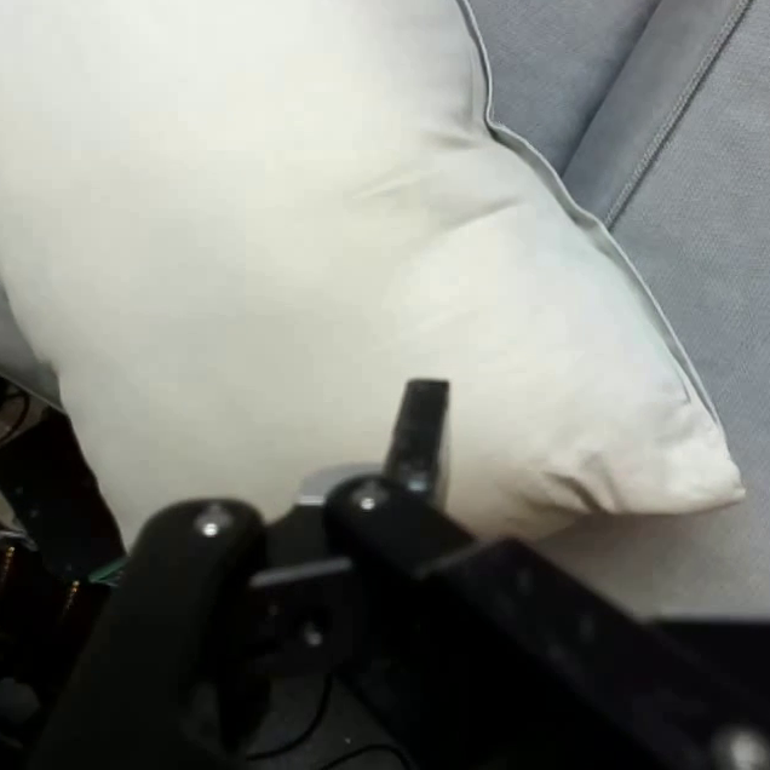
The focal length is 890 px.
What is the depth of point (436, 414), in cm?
14.3
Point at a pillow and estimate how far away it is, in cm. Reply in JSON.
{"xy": [280, 239], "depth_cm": 29.5}
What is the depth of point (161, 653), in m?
0.09
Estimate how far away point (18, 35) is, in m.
0.32
